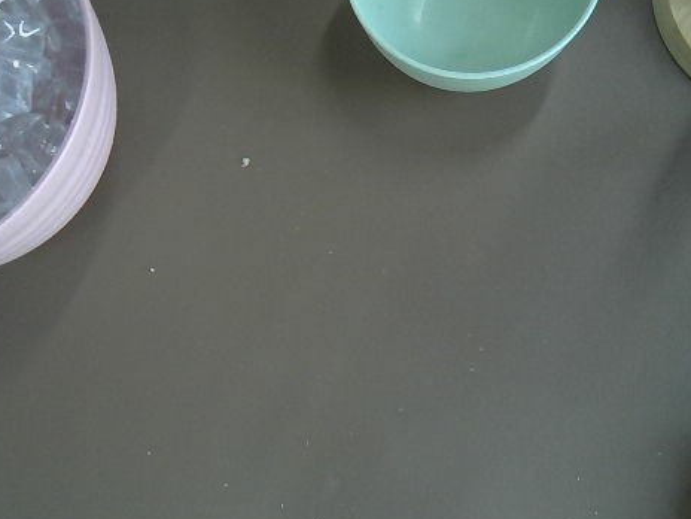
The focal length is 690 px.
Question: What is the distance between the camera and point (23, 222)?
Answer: 32.6 cm

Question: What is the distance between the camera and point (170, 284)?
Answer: 39.9 cm

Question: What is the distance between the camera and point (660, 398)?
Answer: 35.1 cm

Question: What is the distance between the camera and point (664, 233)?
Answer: 37.0 cm

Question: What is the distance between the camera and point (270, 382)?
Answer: 38.0 cm

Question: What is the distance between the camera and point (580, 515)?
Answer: 34.4 cm

